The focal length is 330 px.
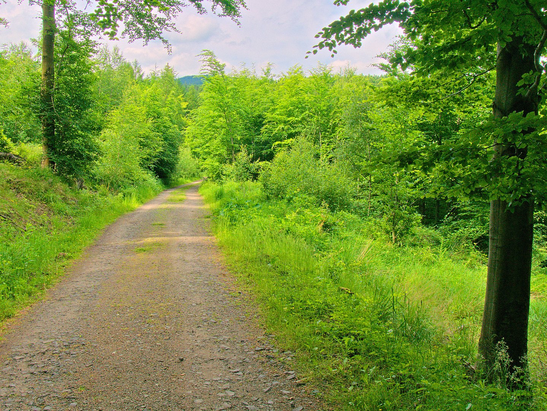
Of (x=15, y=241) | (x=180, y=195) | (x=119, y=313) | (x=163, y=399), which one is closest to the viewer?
(x=163, y=399)

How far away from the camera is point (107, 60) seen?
1656 inches

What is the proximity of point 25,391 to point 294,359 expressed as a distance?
2642 millimetres

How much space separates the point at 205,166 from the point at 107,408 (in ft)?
85.1

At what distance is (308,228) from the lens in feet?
28.3

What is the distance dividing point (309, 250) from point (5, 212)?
730 centimetres

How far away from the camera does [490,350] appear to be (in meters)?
3.25

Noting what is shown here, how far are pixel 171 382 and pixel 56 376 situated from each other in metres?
1.19

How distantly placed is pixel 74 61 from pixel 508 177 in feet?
46.4

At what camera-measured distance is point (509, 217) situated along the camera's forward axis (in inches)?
121

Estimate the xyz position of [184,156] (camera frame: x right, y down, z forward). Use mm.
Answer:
(-12626, -6919, 46531)

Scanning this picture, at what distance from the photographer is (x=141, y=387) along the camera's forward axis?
10.5ft

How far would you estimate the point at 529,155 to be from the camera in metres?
2.41

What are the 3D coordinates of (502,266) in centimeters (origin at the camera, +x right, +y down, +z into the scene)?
(220, 59, 316)

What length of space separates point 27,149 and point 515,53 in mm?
16051

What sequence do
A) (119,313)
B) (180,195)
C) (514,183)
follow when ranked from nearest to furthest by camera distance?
(514,183) → (119,313) → (180,195)

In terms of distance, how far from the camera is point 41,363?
354cm

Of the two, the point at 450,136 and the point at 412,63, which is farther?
the point at 450,136

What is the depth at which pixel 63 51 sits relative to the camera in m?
11.8

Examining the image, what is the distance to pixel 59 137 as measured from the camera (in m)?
12.0

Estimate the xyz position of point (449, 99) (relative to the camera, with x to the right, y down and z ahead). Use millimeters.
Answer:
(2296, -1375, 4281)

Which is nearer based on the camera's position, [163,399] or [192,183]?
[163,399]

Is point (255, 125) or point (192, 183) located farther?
point (192, 183)
